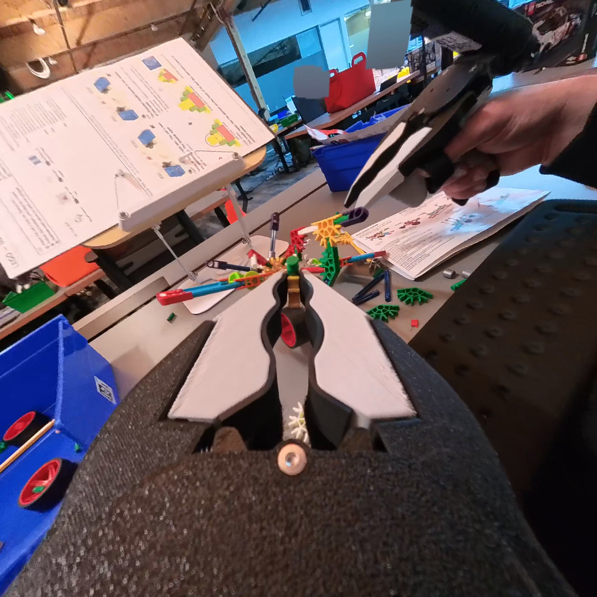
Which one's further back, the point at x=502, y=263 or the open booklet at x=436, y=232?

Probably the open booklet at x=436, y=232.

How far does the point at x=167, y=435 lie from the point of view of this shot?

I'd estimate 5.9 cm.

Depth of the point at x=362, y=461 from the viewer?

The camera is 5.1 cm from the point at x=362, y=461.

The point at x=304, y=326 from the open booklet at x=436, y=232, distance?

Looks like 21.4 cm.

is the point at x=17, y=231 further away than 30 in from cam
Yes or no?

no

